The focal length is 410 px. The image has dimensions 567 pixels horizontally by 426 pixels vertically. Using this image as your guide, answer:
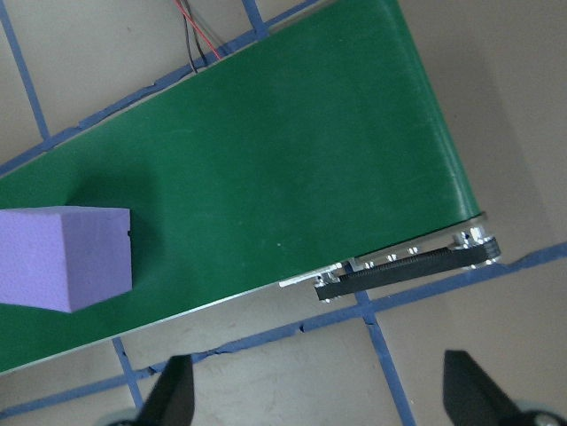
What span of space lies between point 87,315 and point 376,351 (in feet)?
0.751

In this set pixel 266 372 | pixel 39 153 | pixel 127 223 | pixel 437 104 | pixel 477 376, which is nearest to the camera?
pixel 477 376

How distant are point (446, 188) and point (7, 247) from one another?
0.276 m

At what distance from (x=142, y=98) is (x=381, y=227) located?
25.3 cm

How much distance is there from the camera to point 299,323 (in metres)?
0.344

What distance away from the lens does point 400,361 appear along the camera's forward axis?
324 millimetres

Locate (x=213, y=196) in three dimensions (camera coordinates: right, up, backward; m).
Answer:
(-0.050, 0.011, -0.279)

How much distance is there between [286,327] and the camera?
348mm

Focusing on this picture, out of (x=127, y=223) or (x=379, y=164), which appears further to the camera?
(x=127, y=223)

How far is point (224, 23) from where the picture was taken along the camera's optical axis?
34.7 centimetres

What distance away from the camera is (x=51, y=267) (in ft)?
0.839

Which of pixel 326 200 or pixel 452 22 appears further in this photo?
pixel 452 22

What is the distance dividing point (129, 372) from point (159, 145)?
0.772ft

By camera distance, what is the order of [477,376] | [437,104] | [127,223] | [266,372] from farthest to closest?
[266,372] > [127,223] > [437,104] > [477,376]

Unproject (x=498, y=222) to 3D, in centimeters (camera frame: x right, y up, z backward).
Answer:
(15.4, -0.7, -29.9)

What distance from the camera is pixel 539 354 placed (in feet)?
0.973

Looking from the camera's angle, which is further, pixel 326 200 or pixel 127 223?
pixel 127 223

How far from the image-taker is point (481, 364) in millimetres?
308

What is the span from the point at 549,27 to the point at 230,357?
356mm

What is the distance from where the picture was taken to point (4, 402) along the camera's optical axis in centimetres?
44.0

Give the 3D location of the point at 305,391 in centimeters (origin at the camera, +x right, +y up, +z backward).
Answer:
(1.5, -15.2, -34.7)

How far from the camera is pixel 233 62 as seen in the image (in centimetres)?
26.6

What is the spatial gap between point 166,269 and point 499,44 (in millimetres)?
288
